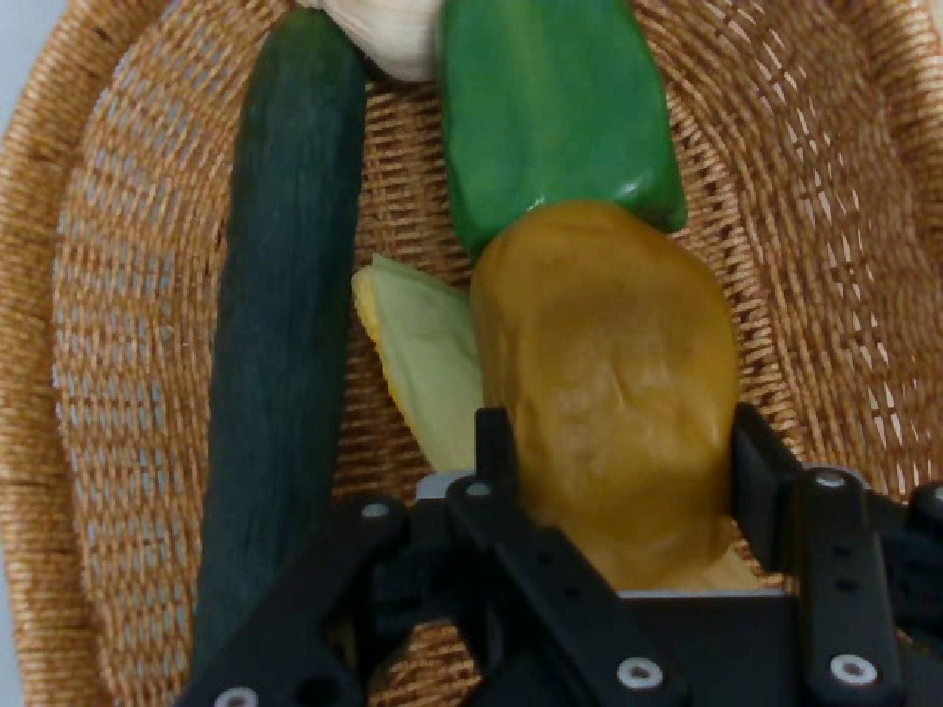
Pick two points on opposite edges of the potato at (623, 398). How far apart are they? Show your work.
Real size ~ 4.6 cm
Opposite edges: (507, 410), (737, 387)
Apparent size = sqrt((737 - 507)**2 + (410 - 387)**2) = 231 px
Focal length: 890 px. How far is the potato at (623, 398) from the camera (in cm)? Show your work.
Depth = focal length * real size / apparent size = 890 * 4.6 / 231 = 17.7 cm
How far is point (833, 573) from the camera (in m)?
0.112
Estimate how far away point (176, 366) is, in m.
0.287
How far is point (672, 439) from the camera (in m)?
0.168
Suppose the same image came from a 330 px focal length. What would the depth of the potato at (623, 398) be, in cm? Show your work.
Depth = focal length * real size / apparent size = 330 * 4.6 / 231 = 6.6 cm
